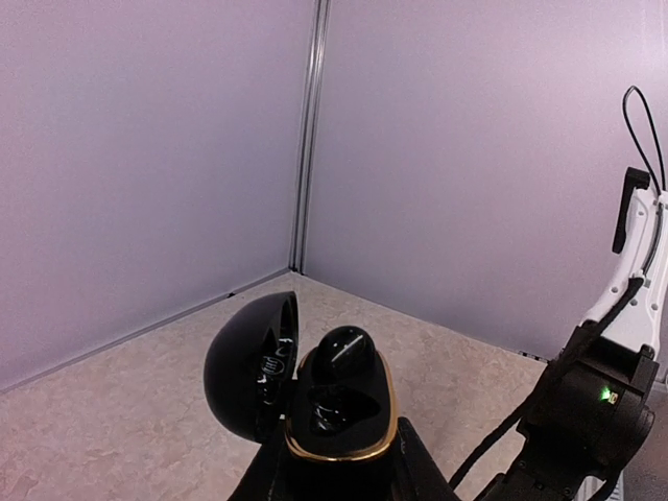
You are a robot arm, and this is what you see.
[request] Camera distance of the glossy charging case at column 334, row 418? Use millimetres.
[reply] Roughly 74 millimeters.
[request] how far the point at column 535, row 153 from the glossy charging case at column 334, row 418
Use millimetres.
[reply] Roughly 754 millimeters.
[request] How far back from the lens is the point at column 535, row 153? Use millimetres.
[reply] Roughly 661 millimeters.
